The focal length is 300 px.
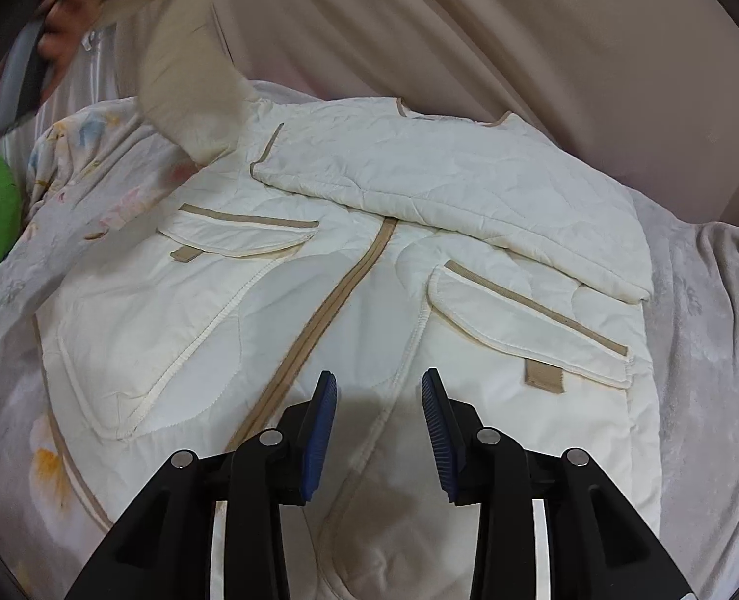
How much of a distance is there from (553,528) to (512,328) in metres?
0.14

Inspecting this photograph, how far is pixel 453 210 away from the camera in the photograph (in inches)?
9.45

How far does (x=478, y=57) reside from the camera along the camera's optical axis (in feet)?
1.01

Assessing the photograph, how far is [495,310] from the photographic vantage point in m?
0.18

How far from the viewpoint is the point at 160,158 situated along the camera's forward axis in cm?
38.7

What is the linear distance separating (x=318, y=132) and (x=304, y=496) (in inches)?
14.98

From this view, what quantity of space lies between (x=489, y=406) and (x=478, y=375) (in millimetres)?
19

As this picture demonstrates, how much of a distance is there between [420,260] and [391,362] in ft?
0.27

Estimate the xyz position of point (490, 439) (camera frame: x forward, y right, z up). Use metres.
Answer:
(0.073, 0.033, -0.039)

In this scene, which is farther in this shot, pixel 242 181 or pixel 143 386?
pixel 242 181

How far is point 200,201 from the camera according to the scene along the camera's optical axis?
0.25m

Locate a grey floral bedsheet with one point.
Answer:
(707,349)

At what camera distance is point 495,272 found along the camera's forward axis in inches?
8.23

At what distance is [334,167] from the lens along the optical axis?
290 mm

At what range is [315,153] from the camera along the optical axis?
307 millimetres

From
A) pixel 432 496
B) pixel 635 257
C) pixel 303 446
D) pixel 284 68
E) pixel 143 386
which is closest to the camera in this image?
pixel 303 446

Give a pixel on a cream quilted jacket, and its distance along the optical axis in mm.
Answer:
(329, 290), 185 mm

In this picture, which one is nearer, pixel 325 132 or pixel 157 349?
pixel 157 349

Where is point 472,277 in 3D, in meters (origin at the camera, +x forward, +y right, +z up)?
(0.197, 0.070, 0.015)
